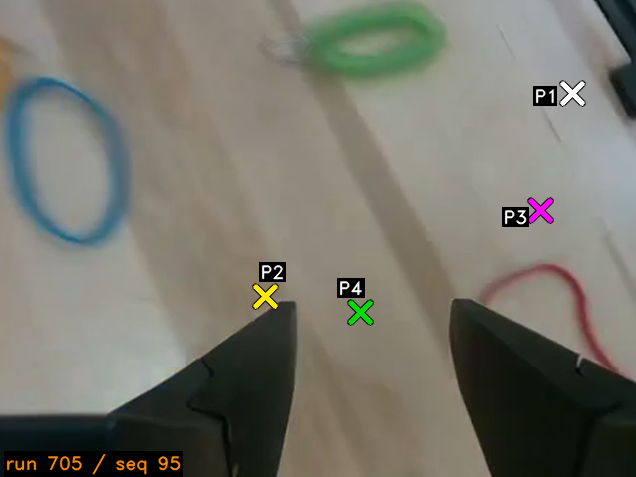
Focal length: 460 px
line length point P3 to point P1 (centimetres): 5.8
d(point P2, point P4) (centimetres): 3.8
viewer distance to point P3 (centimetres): 19.0
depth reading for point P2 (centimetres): 18.1
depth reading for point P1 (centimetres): 20.1
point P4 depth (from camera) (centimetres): 18.1
